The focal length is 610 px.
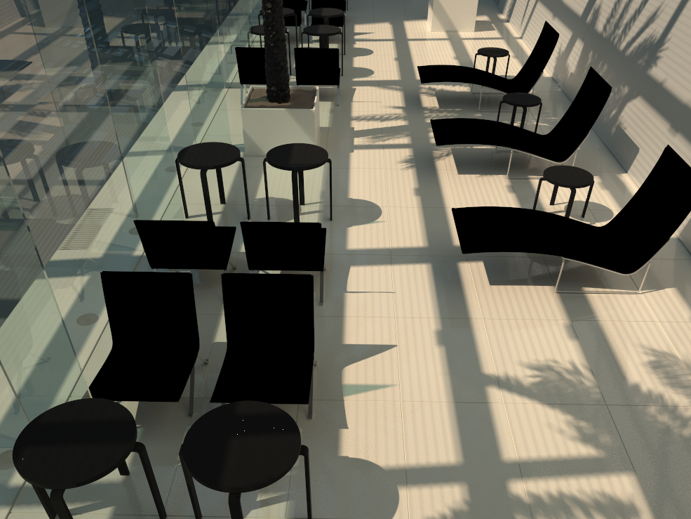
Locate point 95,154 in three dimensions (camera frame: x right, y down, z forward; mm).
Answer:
(-2185, -890, 5593)

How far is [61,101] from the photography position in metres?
5.01

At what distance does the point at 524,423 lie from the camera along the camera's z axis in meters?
4.58

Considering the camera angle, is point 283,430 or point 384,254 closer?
point 283,430

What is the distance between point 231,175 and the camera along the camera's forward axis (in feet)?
27.8

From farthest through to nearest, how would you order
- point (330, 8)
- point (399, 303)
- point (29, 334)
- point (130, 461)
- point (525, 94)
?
1. point (330, 8)
2. point (525, 94)
3. point (399, 303)
4. point (130, 461)
5. point (29, 334)

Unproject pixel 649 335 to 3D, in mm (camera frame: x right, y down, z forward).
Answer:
(2776, 686, 5544)

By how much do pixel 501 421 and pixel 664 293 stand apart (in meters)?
2.63

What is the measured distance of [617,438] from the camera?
445 cm

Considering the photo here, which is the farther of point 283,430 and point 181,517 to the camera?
point 181,517

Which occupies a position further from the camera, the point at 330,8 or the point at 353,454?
the point at 330,8

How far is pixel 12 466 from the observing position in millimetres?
3936

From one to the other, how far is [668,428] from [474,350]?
64.6 inches

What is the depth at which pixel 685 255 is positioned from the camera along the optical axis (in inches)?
266

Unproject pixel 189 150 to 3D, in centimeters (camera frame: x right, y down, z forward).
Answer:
(-173, -118, 710)

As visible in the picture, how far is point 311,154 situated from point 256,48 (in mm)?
4111

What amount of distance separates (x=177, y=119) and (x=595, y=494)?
6648 millimetres

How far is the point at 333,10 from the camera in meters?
13.3

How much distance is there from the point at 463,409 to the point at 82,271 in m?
3.35

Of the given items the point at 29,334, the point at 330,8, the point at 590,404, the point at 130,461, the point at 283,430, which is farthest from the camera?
the point at 330,8

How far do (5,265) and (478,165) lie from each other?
6598mm

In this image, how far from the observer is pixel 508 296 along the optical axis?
19.9 feet

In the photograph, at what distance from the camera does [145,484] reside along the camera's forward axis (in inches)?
160
